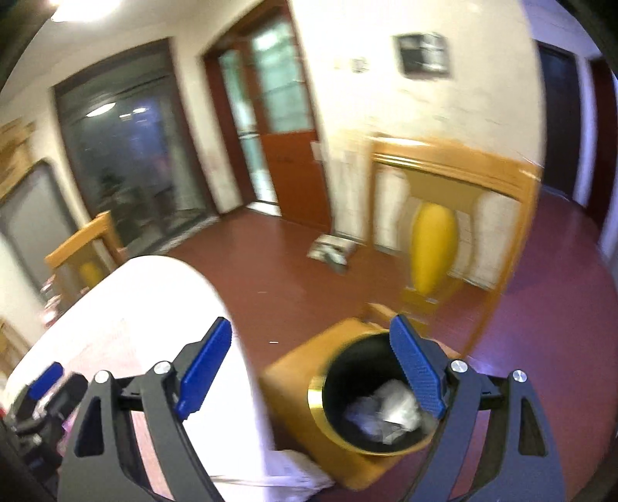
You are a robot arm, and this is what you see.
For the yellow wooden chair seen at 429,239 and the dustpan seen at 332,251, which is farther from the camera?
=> the dustpan
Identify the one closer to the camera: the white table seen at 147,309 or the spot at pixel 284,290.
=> the white table seen at 147,309
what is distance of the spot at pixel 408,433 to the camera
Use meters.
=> 0.36m
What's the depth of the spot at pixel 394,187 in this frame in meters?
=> 1.34m
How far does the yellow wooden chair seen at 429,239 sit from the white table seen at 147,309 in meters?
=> 0.66m
